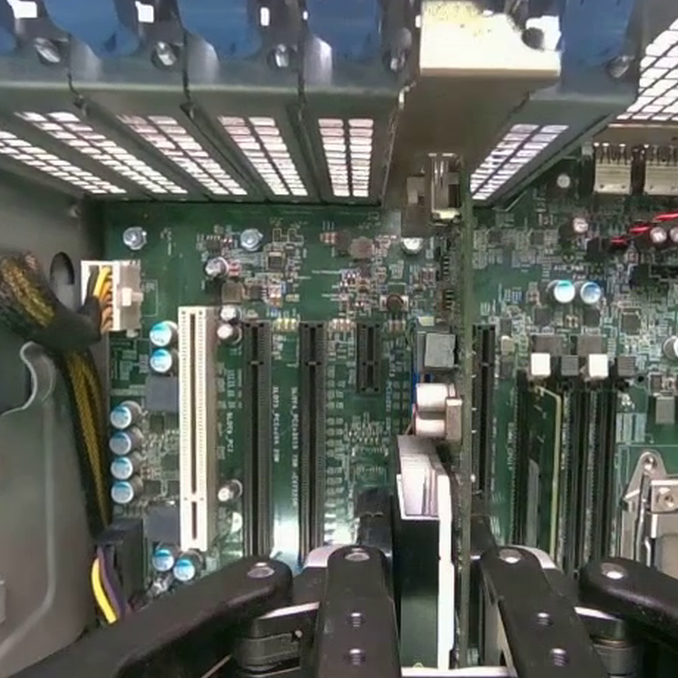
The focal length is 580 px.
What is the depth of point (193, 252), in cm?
21.0
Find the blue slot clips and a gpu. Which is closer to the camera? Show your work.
Blue slot clips: at (96, 12), depth ≈ 9.1 cm
Gpu: at (425, 515), depth ≈ 12.1 cm
Compare the depths: 9.1 < 12.1
Closer: blue slot clips
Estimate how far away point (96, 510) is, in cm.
20.6
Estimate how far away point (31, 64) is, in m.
0.102
